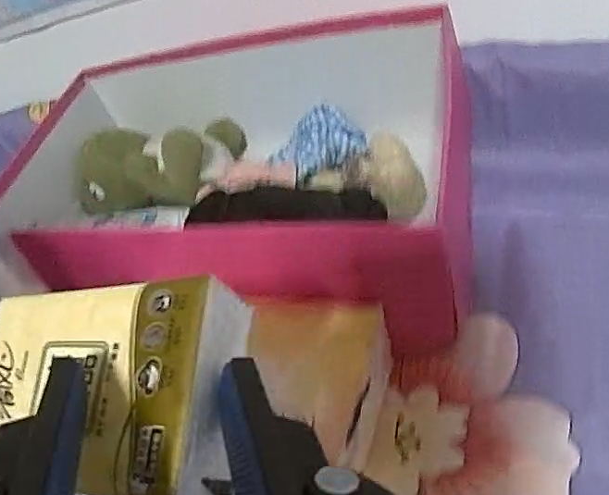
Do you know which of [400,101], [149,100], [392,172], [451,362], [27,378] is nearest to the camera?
[27,378]

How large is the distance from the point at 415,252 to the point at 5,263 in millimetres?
196

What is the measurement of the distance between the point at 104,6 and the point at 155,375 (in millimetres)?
428

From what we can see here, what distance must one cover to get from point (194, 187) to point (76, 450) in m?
0.28

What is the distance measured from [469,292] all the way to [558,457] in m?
0.10

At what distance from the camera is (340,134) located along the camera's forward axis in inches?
14.71

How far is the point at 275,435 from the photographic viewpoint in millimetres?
93

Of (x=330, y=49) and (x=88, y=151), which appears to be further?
(x=88, y=151)

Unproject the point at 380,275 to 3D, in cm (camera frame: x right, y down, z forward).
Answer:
(3.2, 1.1, 23.4)

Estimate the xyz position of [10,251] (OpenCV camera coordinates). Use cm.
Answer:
(-14.7, 0.2, 26.1)

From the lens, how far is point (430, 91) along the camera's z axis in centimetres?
35.9

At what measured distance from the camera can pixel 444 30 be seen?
0.29 metres

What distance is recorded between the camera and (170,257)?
0.865ft

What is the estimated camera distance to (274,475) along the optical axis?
0.08 meters

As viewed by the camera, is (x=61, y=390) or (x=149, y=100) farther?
(x=149, y=100)

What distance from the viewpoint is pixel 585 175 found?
0.34 meters

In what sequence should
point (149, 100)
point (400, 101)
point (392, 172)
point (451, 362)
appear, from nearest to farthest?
point (451, 362) < point (392, 172) < point (400, 101) < point (149, 100)

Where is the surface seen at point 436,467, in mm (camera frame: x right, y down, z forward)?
(62, 94, 233)

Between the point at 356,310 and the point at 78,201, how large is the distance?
262 millimetres

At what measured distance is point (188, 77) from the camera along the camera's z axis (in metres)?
0.40

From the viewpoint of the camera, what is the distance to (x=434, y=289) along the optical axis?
0.770 ft

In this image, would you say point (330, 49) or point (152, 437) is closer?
point (152, 437)
